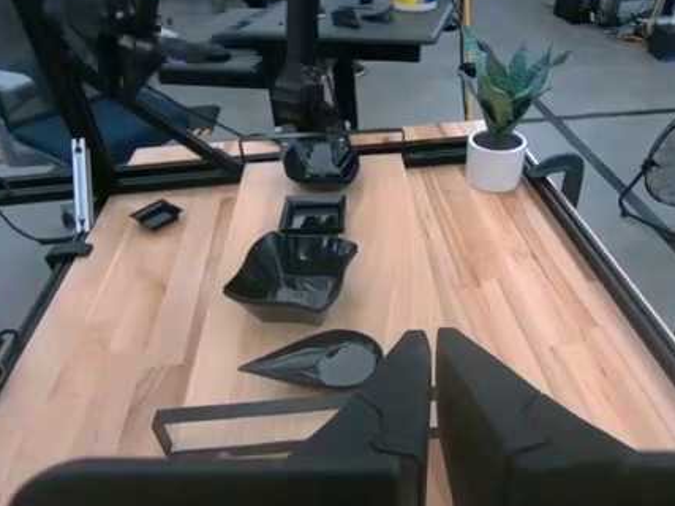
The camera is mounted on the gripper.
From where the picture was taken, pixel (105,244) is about 80.3 centimetres away.
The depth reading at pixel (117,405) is 55.7 centimetres.
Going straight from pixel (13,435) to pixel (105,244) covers 33.0 centimetres.
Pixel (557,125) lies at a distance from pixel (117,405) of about 300.9 centimetres.
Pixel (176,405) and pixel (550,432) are 54.3 centimetres apart.
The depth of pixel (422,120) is 289.2 centimetres.
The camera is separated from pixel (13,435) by 53.9 centimetres.
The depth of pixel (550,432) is 6.1 centimetres.
